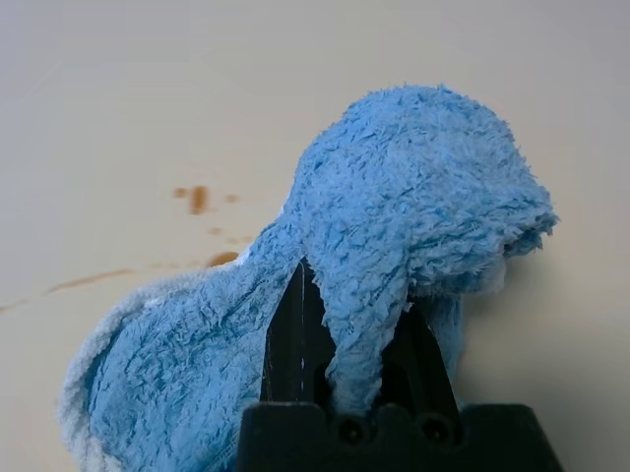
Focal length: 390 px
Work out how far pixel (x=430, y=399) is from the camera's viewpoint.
7.1 cm
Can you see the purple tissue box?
no
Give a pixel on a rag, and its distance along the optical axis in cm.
(x=394, y=225), 7.7 cm
